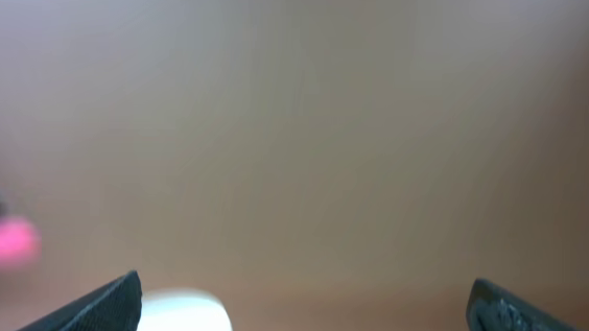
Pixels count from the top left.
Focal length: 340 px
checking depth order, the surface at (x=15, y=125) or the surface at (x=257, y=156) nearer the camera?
The surface at (x=257, y=156) is closest.

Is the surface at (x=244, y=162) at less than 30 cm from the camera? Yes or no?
No

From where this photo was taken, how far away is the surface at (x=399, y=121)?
Roughly 58.3 cm from the viewpoint.

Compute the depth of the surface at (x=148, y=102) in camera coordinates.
67.8 cm from the camera.

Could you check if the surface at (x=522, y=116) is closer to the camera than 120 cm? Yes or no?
Yes

